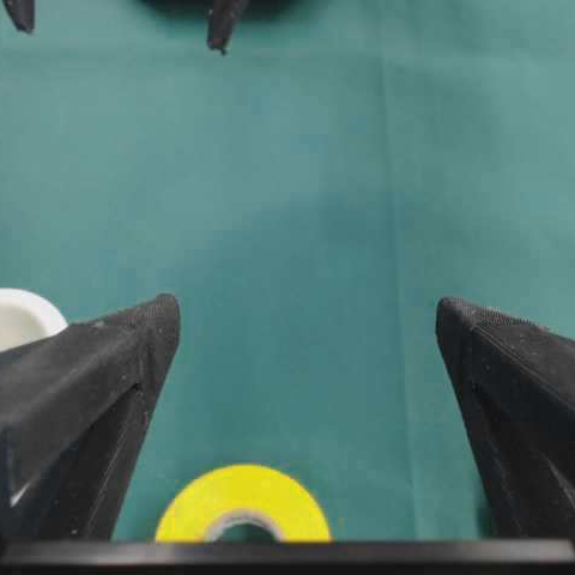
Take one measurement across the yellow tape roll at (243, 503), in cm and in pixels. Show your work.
Actual size ≈ 6.5 cm
Edges: (169, 503), (318, 503)
Size in pixels = 318 - 169 = 149 px
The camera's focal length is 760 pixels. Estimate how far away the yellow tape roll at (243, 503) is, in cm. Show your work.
Distance = focal length · actual size / size in pixels = 760 · 6.5 / 149 = 33.2 cm
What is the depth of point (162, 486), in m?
0.352
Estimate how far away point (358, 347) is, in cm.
38.9
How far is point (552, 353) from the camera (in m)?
0.116
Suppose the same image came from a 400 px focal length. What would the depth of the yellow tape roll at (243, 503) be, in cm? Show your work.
Distance = focal length · actual size / size in pixels = 400 · 6.5 / 149 = 17.4 cm
